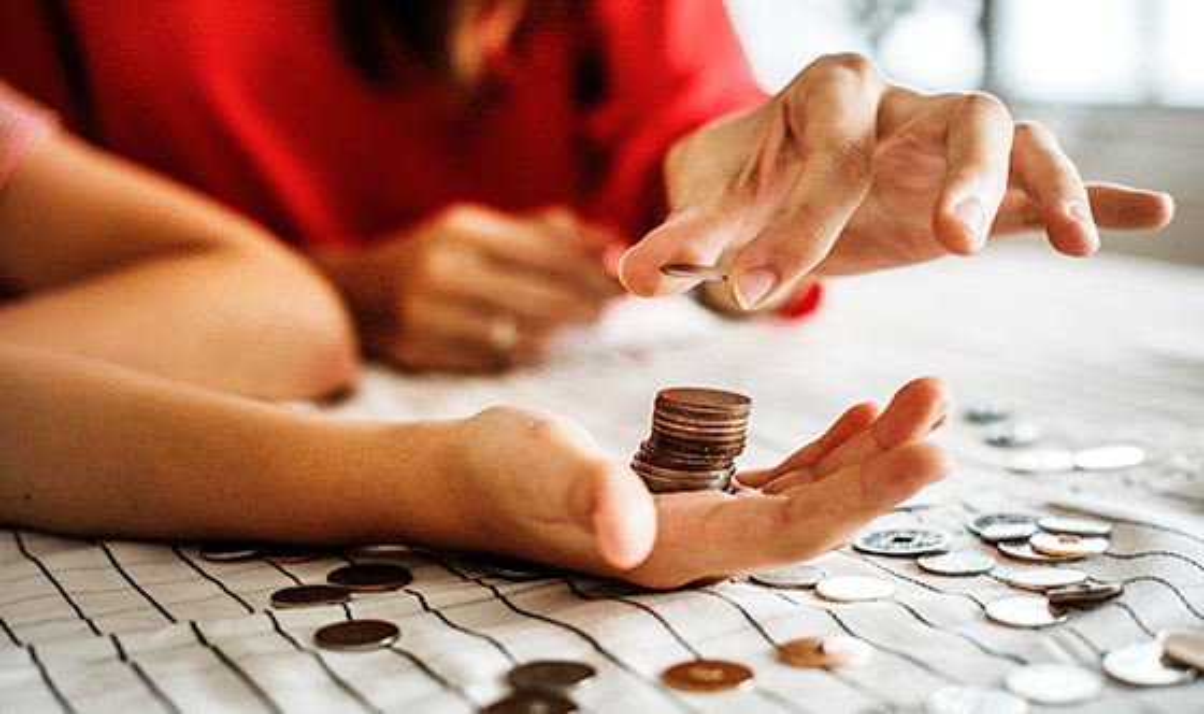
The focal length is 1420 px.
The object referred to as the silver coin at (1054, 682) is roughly 2 centimeters long.
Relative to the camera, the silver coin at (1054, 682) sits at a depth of 31 centimeters.
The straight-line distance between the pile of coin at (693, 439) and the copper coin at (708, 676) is 7 centimeters.
